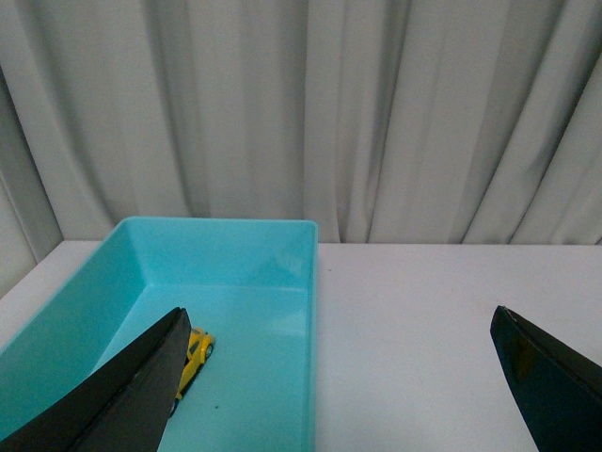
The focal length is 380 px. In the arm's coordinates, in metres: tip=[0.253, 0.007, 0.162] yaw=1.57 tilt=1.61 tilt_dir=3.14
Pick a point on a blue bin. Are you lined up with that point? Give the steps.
Blue bin: pixel (281, 282)
Where the gripper would land, going straight down: below the picture
Offset right in the picture ≈ -0.026 m
Offset up in the picture ≈ 0.319 m
Picture right, in the arm's axes = (cos(yaw), sin(yaw)) = (cos(1.57), sin(1.57)) = (0.001, 1.000)
Picture up, in the arm's axes = (-sin(yaw), cos(yaw)) = (-1.000, 0.001)
Move = offset right * picture right + offset up * picture up = -0.026 * (0.001, 1.000) + 0.319 * (-1.000, 0.001) = (-0.319, -0.026) m
Goal = tip + move = (0.253, 0.007) + (-0.319, -0.026) = (-0.066, -0.019) m
Distance to move = sqrt((-0.319)^2 + (-0.026)^2) = 0.320 m
Lined up (within 0.02 m)? 0.320 >= 0.02, so no
